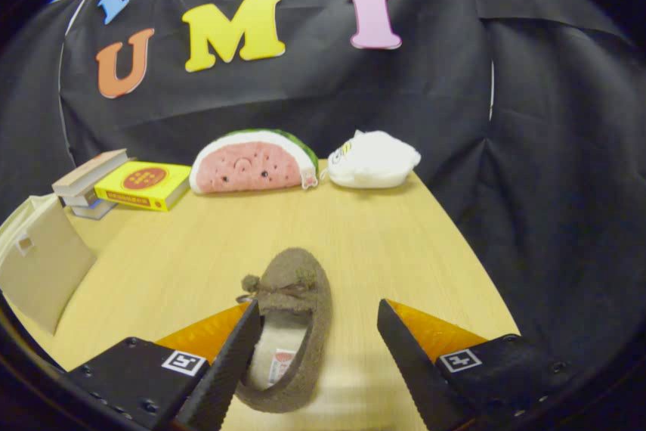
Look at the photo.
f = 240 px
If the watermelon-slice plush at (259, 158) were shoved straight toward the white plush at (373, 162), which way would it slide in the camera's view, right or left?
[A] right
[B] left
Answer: [A] right
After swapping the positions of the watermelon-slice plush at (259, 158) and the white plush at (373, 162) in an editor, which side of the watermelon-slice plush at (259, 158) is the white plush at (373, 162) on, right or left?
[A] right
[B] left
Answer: [B] left
